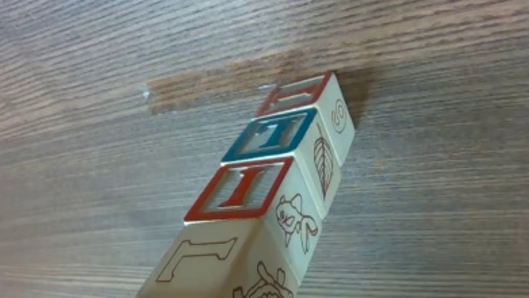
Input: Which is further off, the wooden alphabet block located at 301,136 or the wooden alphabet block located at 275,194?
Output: the wooden alphabet block located at 301,136
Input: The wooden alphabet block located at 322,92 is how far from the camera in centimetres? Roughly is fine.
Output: 17 cm
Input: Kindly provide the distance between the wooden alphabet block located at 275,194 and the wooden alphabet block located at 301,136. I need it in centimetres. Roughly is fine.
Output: 3 cm
